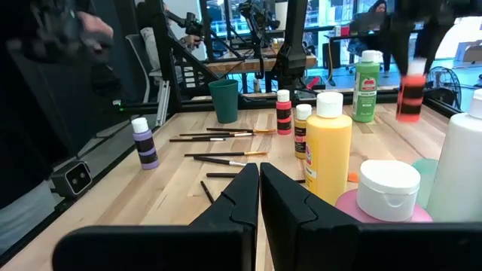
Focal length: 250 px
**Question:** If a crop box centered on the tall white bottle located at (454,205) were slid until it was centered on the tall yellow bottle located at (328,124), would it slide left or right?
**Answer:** left

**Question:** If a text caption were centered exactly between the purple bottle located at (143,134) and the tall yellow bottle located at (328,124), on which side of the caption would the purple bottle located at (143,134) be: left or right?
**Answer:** left

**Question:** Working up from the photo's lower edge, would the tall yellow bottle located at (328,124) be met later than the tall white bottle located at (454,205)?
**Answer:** yes

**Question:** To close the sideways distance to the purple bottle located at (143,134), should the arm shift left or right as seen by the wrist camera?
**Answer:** left

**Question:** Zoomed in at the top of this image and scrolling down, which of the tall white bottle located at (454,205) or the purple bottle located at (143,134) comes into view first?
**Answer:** the purple bottle

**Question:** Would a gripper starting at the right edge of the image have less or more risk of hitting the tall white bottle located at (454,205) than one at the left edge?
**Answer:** more

